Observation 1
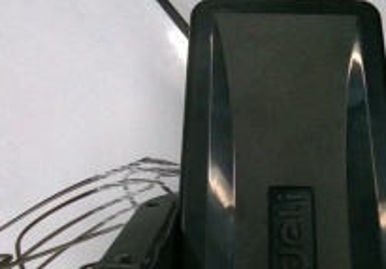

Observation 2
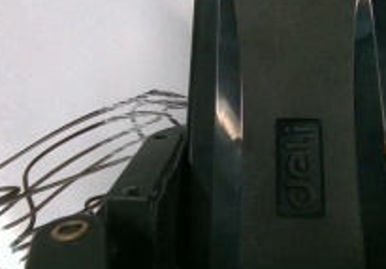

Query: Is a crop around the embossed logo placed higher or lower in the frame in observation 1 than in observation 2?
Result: Lower.
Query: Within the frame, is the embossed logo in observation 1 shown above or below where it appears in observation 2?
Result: Below.
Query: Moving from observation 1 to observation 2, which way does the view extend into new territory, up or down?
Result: Down.
